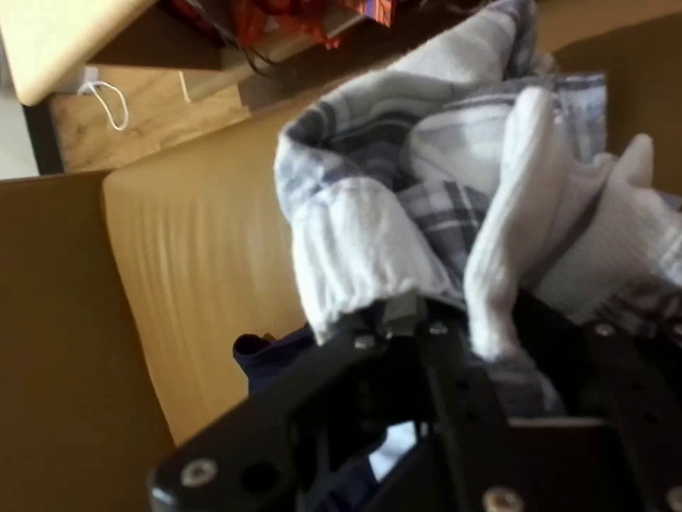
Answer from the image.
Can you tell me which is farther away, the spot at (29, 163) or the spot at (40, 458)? The spot at (29, 163).
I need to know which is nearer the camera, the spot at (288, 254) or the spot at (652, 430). The spot at (652, 430).
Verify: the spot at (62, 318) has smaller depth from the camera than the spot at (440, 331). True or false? False.
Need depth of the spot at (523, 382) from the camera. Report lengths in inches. 4.5 inches.
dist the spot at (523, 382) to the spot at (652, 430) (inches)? 1.4 inches.
